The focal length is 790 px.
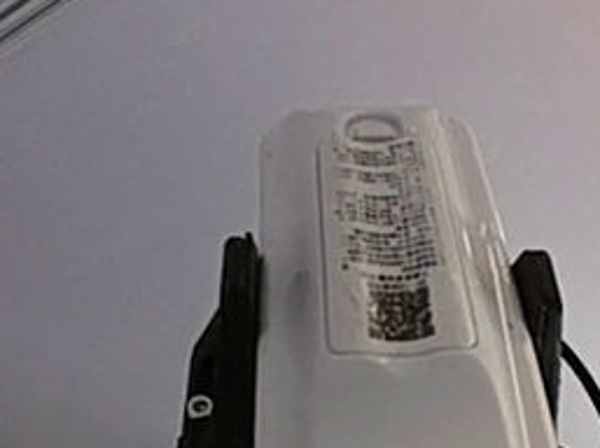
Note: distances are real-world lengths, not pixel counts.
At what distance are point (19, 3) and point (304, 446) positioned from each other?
2.365 ft

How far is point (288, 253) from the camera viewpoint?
142 mm

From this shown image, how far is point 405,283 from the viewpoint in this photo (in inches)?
5.21

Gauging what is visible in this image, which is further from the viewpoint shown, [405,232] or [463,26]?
[463,26]

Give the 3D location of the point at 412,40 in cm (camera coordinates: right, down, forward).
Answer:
(10.9, -18.0, 75.3)

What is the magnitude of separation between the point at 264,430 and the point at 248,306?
0.03 metres

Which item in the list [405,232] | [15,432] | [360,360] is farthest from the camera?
[15,432]

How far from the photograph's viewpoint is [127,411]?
28.62 inches

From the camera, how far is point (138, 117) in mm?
745

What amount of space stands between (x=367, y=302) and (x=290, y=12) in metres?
0.66

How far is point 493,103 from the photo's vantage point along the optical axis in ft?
2.46

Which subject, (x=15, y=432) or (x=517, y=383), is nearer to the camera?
(x=517, y=383)

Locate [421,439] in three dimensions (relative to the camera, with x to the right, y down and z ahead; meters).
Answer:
(0.018, 0.031, 0.110)

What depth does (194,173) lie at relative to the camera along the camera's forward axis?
74.2 cm

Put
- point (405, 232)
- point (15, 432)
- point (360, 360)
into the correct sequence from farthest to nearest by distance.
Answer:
point (15, 432) > point (405, 232) > point (360, 360)

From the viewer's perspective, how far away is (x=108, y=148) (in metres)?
0.74

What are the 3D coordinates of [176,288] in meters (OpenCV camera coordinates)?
(-0.117, 0.060, 0.735)

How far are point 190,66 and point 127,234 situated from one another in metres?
0.17

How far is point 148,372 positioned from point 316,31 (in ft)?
1.19

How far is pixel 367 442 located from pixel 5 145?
0.71m

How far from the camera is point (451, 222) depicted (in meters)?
0.14

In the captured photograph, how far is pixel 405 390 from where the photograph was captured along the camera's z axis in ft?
0.38

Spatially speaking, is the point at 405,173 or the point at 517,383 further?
the point at 405,173
